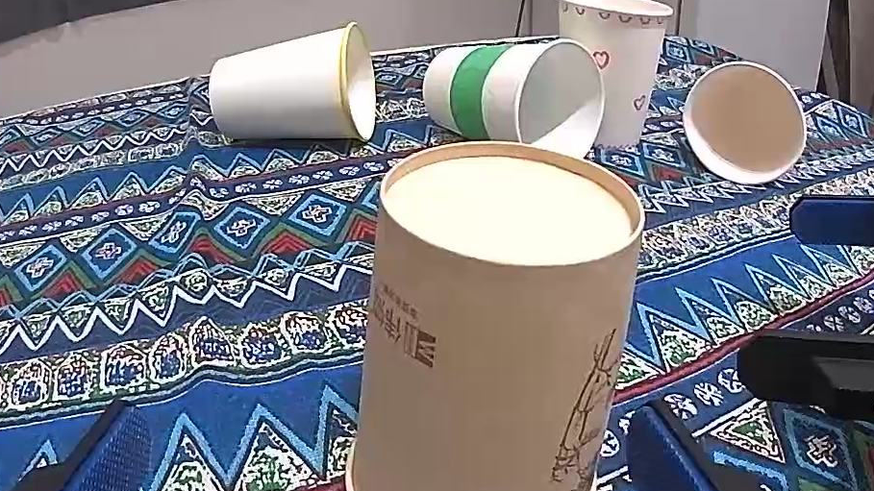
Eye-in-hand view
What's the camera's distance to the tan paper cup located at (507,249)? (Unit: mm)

95 millimetres.

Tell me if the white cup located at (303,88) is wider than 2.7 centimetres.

Yes.

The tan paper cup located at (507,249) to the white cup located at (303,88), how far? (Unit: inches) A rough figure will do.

10 inches.

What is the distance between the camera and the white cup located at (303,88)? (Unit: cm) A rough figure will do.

32 centimetres.

